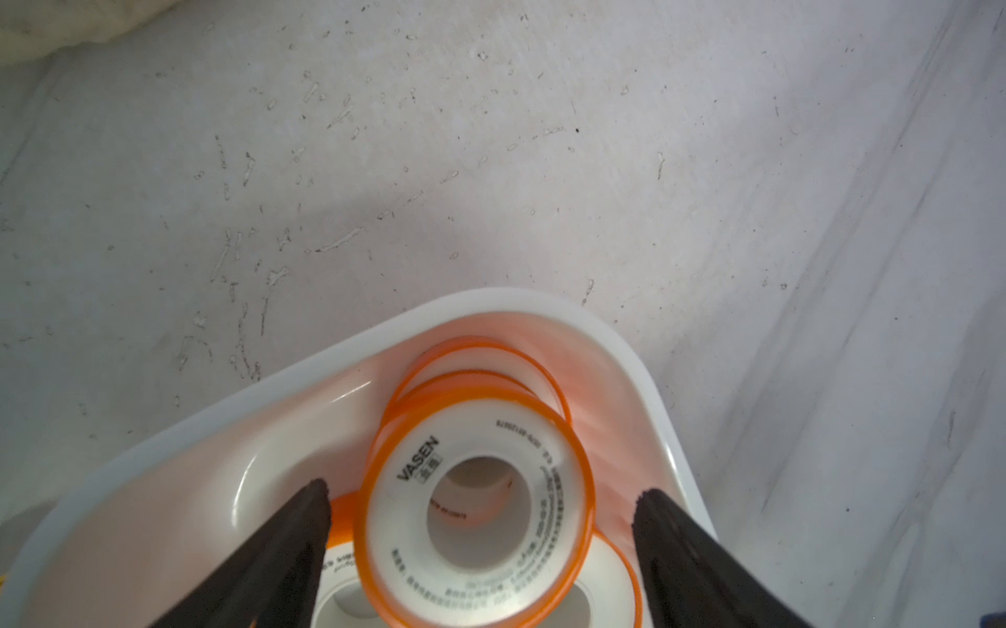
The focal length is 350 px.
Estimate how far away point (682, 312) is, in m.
0.17
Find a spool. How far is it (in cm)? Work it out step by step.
Pixel: (469, 415)
Edge pixels: (359, 500), (594, 500)
Size in pixels = 594 − 359 = 235 px
Actual size ≈ 6.9 cm
Depth = focal length × actual size ÷ size in pixels = 350 × 6.9 ÷ 235 = 10.3 cm
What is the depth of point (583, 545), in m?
0.11
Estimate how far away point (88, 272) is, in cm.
12.8
